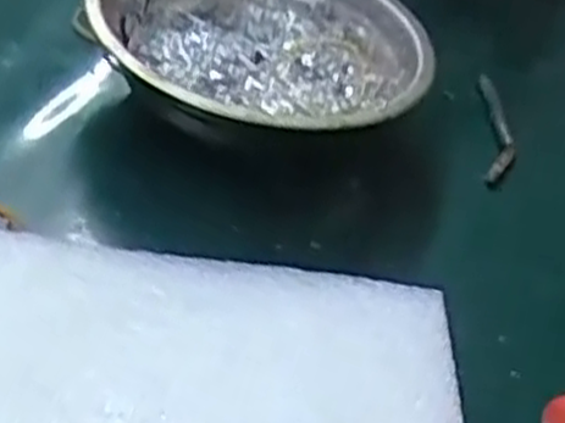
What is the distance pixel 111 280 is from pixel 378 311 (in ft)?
0.268

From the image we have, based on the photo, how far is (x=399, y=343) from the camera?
0.293 metres

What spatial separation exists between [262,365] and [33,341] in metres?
0.064

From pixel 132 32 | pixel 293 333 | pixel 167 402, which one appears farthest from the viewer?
pixel 132 32

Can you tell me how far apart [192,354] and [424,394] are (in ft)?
0.218

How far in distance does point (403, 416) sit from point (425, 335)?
0.032 meters

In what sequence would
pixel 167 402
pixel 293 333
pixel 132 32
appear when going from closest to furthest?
pixel 167 402 < pixel 293 333 < pixel 132 32

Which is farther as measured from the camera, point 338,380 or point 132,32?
point 132,32

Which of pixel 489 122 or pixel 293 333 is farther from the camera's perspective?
pixel 489 122

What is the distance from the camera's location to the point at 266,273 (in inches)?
11.94

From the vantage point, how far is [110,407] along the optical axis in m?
0.259

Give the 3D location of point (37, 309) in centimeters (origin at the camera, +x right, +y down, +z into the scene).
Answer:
(-7.0, 2.8, 27.8)

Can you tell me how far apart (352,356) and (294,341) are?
0.67 inches

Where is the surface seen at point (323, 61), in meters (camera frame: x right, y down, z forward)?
(0.017, -0.062, 0.402)

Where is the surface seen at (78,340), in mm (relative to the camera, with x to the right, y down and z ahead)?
(-57, 36, 274)

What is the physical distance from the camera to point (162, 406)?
26.2 cm

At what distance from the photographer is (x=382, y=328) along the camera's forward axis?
297 mm

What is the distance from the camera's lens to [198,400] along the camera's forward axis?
0.871 feet

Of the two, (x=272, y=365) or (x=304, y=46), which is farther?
(x=304, y=46)

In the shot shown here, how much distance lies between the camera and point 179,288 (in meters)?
0.295

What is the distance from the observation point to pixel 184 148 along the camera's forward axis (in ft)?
1.134

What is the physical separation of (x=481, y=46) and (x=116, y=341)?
1.222ft

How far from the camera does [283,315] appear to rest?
29.4 cm
